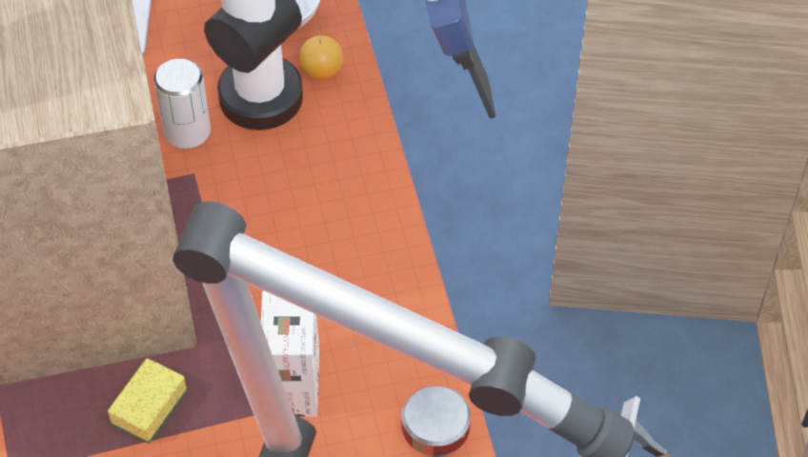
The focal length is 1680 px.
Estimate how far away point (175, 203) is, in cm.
228.3
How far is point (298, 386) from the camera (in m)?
2.029
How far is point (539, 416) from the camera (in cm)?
164.3
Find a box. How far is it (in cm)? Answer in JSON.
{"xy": [293, 351], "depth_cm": 197.1}
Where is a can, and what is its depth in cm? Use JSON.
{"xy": [182, 103], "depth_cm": 225.4}
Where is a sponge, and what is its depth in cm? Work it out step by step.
Location: (148, 401)
Endpoints: (125, 431), (169, 369)
Size in pixels = √((169 - 125)² + (431 - 369)²) = 76 px
True size ≈ 9.3 cm
Depth = focal length × true size / size in pixels = 1680 × 9.3 / 76 = 205.6 cm
